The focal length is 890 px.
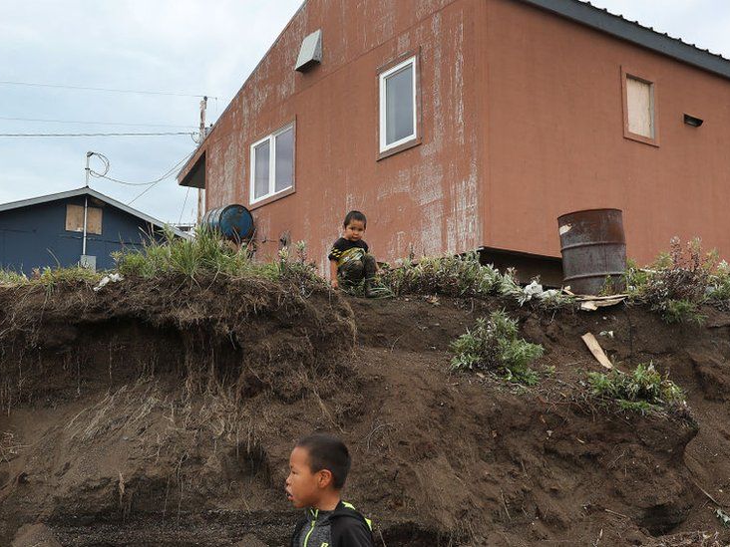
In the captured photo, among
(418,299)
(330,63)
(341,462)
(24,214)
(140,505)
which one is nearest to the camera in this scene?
(341,462)

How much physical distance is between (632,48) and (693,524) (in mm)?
8086

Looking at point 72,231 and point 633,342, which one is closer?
point 633,342

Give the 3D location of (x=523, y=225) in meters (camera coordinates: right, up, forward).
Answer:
(1.93, 0.58, 10.73)

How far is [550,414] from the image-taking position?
6.18m

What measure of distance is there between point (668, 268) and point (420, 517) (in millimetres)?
4318

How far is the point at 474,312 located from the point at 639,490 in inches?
85.6

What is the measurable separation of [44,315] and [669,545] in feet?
14.3

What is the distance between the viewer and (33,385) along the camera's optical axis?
596cm

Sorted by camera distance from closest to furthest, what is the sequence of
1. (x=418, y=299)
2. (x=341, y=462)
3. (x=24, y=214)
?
(x=341, y=462) → (x=418, y=299) → (x=24, y=214)

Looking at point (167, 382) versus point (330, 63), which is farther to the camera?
point (330, 63)

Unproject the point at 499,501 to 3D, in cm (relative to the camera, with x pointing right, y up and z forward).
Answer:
(85, -145, 559)

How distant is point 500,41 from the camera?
35.7 ft

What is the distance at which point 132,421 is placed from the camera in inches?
216

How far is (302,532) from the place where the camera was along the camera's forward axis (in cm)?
368

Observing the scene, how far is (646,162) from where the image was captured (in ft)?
39.8

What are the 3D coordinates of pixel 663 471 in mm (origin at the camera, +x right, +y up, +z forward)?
(2065, -1373, 6030)

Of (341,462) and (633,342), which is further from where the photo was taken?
(633,342)

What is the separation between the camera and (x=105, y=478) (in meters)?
5.11

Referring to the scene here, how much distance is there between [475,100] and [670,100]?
367 cm

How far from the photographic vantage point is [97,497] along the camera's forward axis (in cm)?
505

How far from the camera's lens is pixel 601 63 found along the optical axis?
11907 millimetres

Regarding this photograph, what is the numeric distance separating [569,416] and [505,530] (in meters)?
1.08
